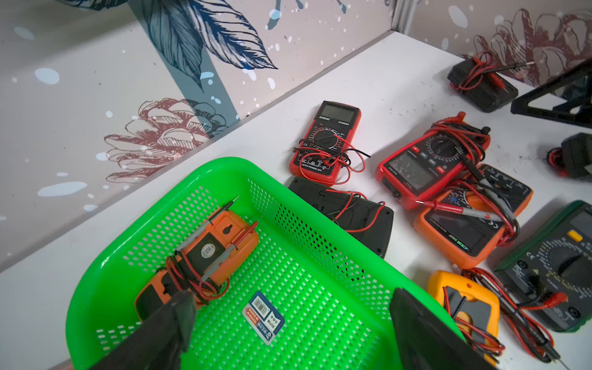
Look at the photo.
The straight-line distance between the basket at (320, 304) and the looped leads at (192, 279) is 173 mm.
From the look of it, the point at (206, 243) is 308 mm from the camera.
The distance from the camera to the point at (374, 27) exceeds that to the point at (119, 228) by 241 mm.
The looped leads at (192, 279) sit 273 mm from the camera.
The estimated depth of the basket at (320, 304) from the camera is 282 mm.
The actual distance between the point at (374, 27) and the point at (64, 282) is close to 914 mm.
Comparing the point at (518, 281) with the point at (64, 282), the nearer to the camera is the point at (518, 281).
